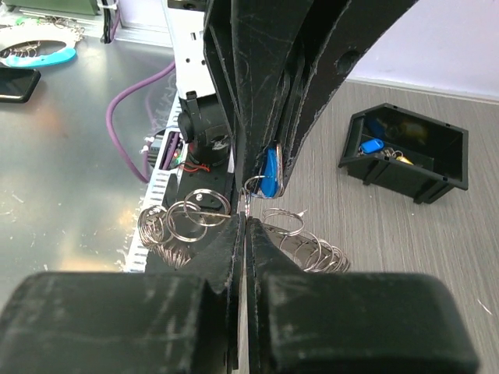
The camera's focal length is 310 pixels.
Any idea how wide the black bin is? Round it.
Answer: The width across the black bin works out to 13 centimeters.
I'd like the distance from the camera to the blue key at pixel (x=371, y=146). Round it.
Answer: The camera's distance to the blue key at pixel (x=371, y=146) comes out to 54 centimeters.
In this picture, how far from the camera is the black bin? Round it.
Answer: The distance from the camera to the black bin is 53 centimeters.
